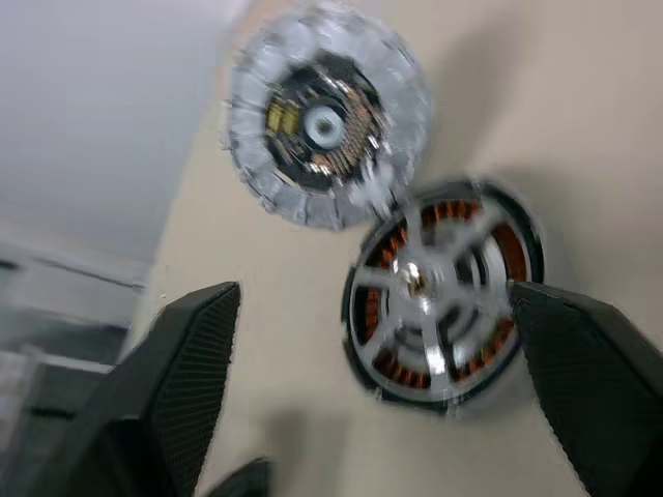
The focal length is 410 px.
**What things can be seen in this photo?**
Two round motor-like parts on a pale tabletop, with dark gripper fingers at the edges.

**Camera-to-spoked rotor @ <413, 278> range (inches)? Just the number.**
6.4

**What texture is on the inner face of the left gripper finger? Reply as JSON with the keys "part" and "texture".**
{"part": "left gripper finger", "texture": "ridged"}

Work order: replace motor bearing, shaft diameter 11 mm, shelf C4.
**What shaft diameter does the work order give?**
The work order gives a shaft diameter of 11 mm.

**Are the camera and the point at <517, 58> separated by more than 3.2 inches? Answer yes or no.**
yes

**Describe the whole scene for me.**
Two round mechanical parts sit close together on a pale, cream-coloured surface. One has a ring of whitish segments around a circuit-like centre, and the other has metal spokes over copper-coloured windings. Dark gripper fingers reach in from the lower left and right, and the picture is a little blurry.

